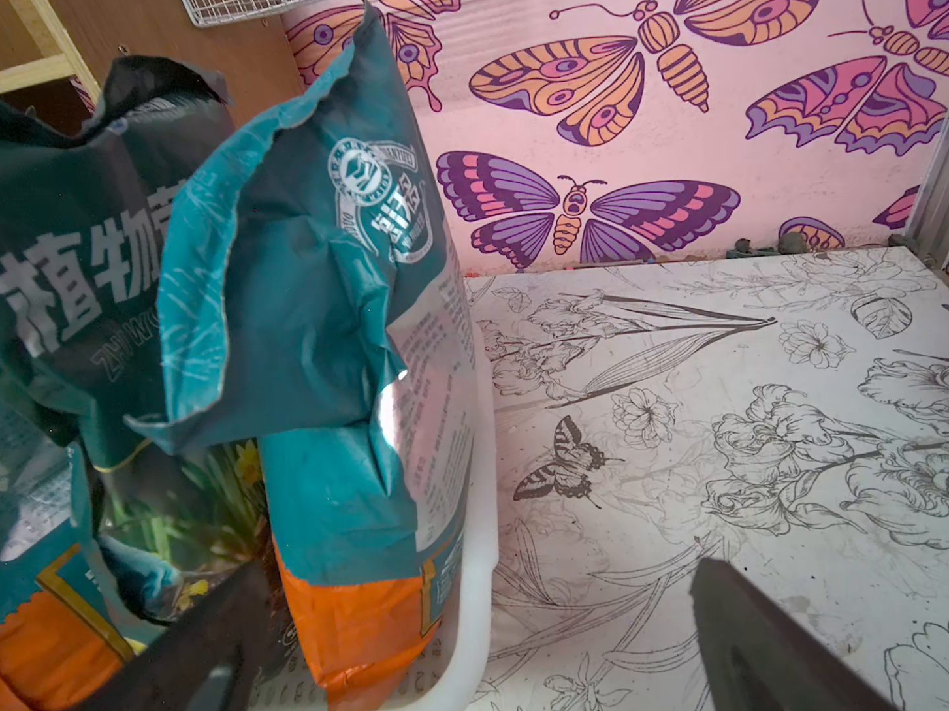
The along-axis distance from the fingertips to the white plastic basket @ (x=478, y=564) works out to 7.7 cm.
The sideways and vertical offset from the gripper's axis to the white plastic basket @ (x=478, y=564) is 0.3 cm left and 9.1 cm down.
